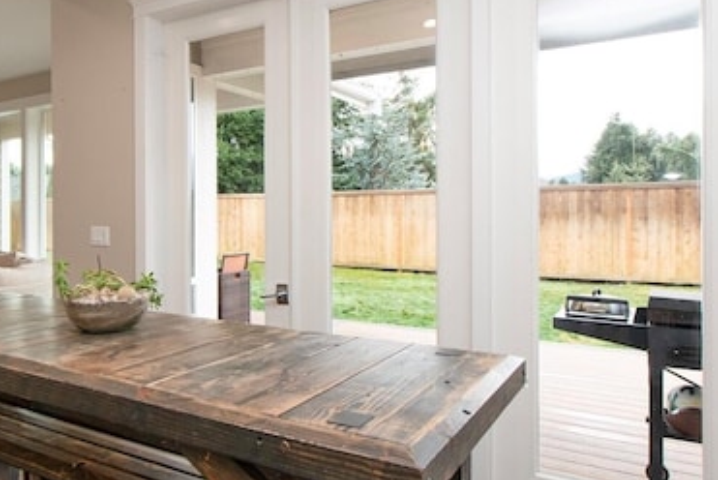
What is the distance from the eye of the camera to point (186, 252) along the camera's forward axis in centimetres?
299

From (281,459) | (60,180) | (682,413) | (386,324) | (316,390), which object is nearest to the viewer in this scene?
(281,459)

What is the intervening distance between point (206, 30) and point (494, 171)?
1.67 m

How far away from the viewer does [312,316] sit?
2613 mm

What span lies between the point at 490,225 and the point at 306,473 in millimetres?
1503

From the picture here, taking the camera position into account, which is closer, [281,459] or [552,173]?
[281,459]

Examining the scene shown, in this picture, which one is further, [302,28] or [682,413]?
[302,28]

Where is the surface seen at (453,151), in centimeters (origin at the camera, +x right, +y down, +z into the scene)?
(36, -35, 233)

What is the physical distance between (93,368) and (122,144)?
210 centimetres

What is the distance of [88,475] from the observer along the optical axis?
1430 mm

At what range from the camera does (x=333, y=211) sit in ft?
8.44

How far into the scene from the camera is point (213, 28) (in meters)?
2.87

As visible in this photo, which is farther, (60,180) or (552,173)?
(60,180)

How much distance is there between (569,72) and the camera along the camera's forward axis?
7.24ft

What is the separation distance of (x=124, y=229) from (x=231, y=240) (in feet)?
2.20

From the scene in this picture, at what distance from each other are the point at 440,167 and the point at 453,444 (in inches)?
59.3

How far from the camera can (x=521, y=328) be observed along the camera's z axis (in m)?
2.25

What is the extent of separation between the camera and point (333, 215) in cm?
258

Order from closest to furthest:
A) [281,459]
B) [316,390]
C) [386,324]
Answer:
[281,459], [316,390], [386,324]

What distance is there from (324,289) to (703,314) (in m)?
1.40

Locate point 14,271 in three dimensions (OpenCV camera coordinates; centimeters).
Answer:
(-294, 27, 461)

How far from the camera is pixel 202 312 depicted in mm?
3004

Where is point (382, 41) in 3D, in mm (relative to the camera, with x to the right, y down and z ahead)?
(88, -847, 2466)
